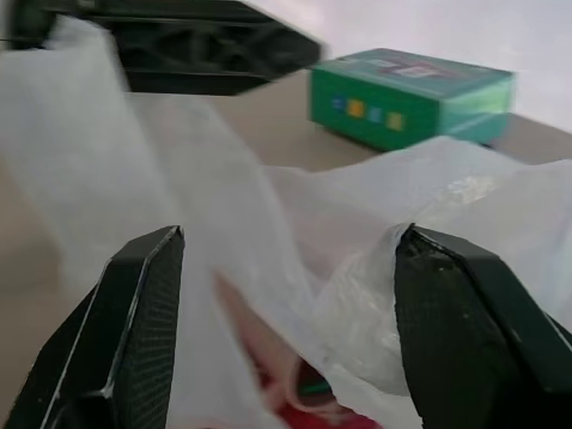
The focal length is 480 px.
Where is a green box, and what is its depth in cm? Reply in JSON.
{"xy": [408, 96], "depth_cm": 44.9}
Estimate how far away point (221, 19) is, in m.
0.147
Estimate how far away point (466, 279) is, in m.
0.071
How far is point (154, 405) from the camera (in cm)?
7.2
